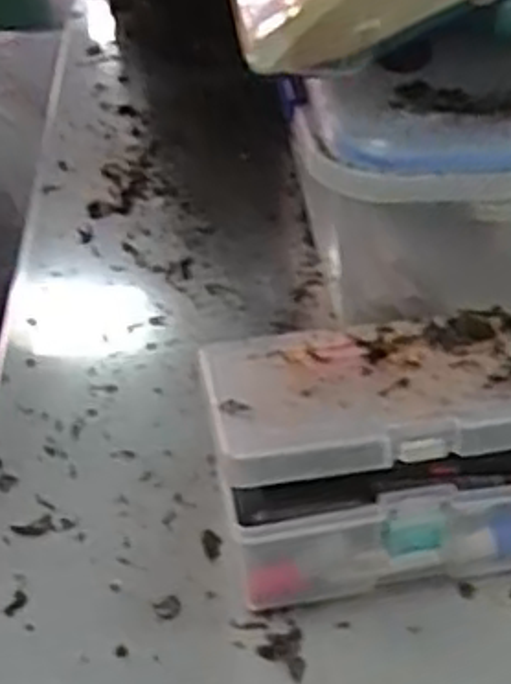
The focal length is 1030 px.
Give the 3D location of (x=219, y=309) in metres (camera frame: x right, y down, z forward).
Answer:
(-0.024, -0.021, 0.728)

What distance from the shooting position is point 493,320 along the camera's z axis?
21.35 inches

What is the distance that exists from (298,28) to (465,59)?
0.316 feet

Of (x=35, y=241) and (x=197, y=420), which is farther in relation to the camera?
(x=35, y=241)

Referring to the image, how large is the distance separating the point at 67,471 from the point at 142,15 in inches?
23.67

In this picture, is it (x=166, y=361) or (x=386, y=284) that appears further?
(x=166, y=361)

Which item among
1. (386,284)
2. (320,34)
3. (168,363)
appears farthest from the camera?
(168,363)

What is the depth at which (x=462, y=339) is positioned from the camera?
0.531 metres

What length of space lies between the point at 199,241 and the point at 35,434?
9.55 inches

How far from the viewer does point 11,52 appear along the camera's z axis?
1.349 m

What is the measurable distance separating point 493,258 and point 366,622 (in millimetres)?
222

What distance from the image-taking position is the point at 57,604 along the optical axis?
52.3 cm

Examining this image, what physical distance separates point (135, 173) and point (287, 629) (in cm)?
49.2

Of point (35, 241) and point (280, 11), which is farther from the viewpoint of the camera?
point (35, 241)

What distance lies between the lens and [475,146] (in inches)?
21.46

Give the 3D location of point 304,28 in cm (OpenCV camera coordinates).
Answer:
(2.7, -16.4, 56.2)

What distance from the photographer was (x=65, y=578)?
0.537 meters

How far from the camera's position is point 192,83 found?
1.055m

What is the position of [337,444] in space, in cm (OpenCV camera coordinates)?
(3.6, 4.5, 45.1)

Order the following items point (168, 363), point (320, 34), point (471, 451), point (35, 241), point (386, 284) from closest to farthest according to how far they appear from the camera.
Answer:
point (471, 451)
point (320, 34)
point (386, 284)
point (168, 363)
point (35, 241)

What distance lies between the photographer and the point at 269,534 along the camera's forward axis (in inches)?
18.32

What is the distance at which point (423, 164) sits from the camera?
548mm

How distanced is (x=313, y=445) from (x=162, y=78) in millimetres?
696
